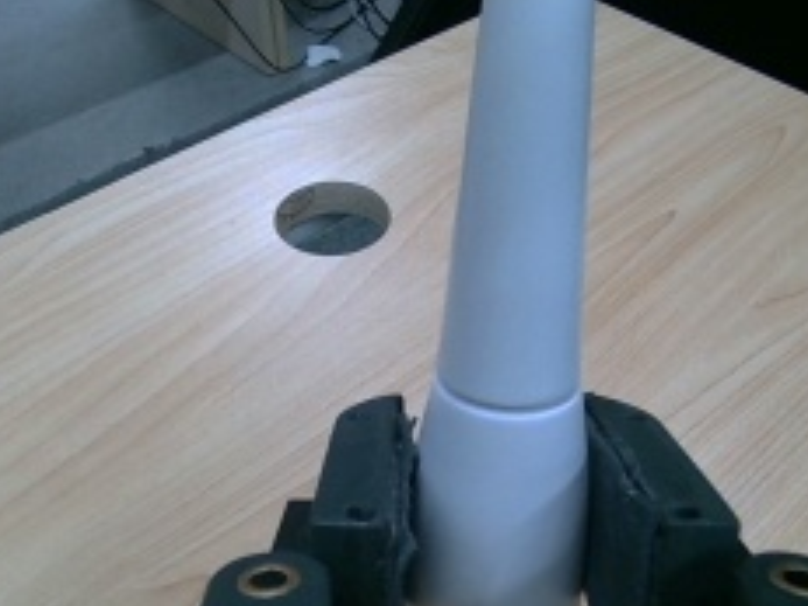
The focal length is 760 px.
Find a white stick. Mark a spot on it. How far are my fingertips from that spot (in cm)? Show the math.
Where the fingertips would meet: at (477, 467), depth ≈ 11.4 cm
White stick: at (501, 471), depth ≈ 8.7 cm
Forward = object depth - fingertip depth = 8.7 - 11.4 = -2.7 cm
Right of the fingertips ≈ 0.1 cm
Down from the fingertips ≈ -0.1 cm
Total distance = sqrt(forward^2 + right^2 + down^2) = sqrt((-2.7)^2 + 0.1^2 + (-0.1)^2) = 2.7 cm
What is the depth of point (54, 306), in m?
0.289
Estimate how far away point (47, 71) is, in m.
1.468
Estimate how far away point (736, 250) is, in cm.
31.5
